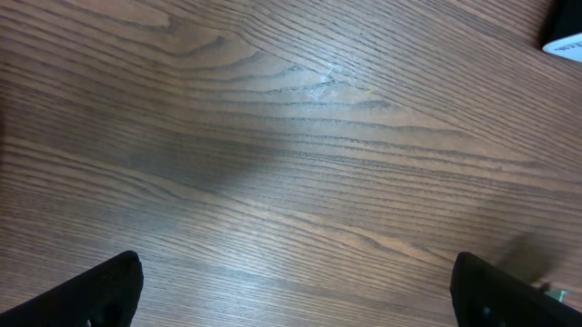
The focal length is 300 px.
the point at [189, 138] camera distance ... 240 millimeters
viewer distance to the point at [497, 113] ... 277 millimeters
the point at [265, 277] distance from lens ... 286 millimeters
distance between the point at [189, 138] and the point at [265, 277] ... 150 millimeters
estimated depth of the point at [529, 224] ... 320 millimeters
